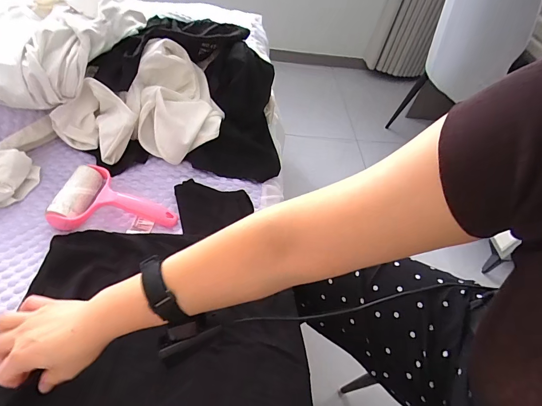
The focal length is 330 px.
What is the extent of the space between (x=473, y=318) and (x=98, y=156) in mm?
659

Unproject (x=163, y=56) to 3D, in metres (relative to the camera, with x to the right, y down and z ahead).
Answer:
(-0.204, -0.278, 0.617)

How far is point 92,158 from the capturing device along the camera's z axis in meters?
0.64

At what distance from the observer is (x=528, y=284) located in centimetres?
22.4

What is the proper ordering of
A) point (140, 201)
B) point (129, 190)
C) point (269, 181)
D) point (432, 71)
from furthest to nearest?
1. point (432, 71)
2. point (269, 181)
3. point (129, 190)
4. point (140, 201)

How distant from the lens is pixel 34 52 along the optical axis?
1.824ft

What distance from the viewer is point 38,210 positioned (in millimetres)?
545

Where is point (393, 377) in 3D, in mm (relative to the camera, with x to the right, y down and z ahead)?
(172, 247, 475)

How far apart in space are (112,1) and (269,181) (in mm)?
488

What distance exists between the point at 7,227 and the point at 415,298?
0.64 metres

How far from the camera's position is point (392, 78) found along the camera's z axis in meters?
2.00

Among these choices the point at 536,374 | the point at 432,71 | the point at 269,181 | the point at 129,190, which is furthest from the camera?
the point at 432,71

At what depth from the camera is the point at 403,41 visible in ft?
5.66

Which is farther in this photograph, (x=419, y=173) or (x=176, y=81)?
(x=176, y=81)

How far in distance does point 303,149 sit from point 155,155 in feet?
3.28

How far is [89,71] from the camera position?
0.65m

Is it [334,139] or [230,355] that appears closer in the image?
[230,355]

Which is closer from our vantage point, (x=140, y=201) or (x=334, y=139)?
(x=140, y=201)

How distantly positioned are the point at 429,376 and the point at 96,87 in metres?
0.70

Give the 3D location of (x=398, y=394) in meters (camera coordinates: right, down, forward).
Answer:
(0.182, 0.276, 0.485)

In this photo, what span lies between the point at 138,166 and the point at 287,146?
969 millimetres

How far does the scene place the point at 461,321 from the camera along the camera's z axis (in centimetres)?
44.3

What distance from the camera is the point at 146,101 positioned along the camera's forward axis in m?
0.61
